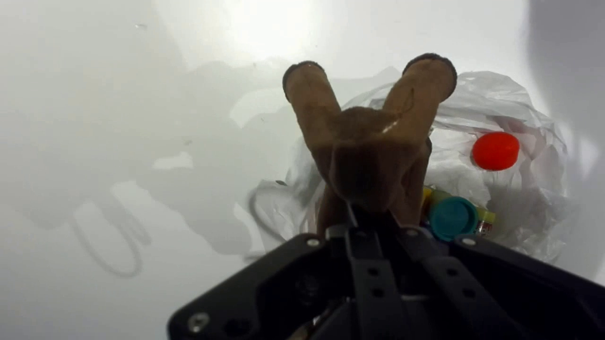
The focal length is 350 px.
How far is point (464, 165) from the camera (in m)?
0.410
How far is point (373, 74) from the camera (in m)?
0.393
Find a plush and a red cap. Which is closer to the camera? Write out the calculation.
Plush: at (361, 137), depth ≈ 12.7 cm
Red cap: at (496, 151), depth ≈ 37.1 cm
Depths: 12.7 < 37.1
Closer: plush
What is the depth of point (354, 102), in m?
0.397
